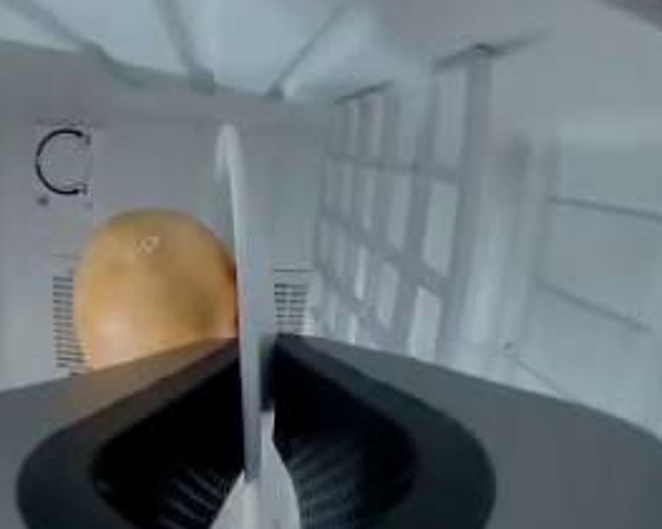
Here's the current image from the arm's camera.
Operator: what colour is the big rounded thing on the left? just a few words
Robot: tan or light orange-brown
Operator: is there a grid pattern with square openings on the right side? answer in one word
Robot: yes
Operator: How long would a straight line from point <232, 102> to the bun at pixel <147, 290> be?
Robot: ~157 mm
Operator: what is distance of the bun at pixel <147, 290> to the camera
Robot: ~110 mm
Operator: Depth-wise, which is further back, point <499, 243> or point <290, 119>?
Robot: point <499, 243>
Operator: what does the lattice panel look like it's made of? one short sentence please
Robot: it looks like it's made of plastic.
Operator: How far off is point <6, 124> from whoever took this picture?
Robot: ~182 mm
